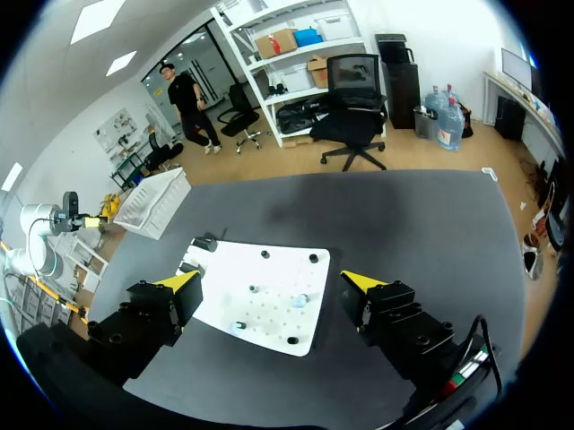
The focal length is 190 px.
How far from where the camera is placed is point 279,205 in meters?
0.381

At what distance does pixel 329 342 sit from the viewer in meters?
0.187

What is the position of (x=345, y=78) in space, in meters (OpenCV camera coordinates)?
(0.548, -1.035, 1.172)

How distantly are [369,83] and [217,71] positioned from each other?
11.048 ft

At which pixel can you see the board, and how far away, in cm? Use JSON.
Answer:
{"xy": [287, 270], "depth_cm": 27.5}

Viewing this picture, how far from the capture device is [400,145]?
1.407 meters

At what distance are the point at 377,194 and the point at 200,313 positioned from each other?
37.3cm

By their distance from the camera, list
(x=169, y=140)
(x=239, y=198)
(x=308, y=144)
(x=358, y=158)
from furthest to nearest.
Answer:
(x=169, y=140), (x=308, y=144), (x=358, y=158), (x=239, y=198)

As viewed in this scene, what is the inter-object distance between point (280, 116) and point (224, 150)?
46.62 inches

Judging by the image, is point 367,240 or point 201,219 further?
point 201,219

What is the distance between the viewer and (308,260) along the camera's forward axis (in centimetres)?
27.2

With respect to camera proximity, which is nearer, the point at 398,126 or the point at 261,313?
the point at 261,313

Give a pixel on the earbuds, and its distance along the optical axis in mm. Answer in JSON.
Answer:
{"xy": [300, 300], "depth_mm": 234}

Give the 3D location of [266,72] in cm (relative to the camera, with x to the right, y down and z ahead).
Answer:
(-11.1, -156.8, 176.6)

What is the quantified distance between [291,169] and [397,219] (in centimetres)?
153.4

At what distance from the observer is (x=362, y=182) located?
338 mm

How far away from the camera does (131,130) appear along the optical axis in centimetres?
326.2

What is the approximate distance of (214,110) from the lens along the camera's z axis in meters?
3.901

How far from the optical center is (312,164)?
5.534 ft
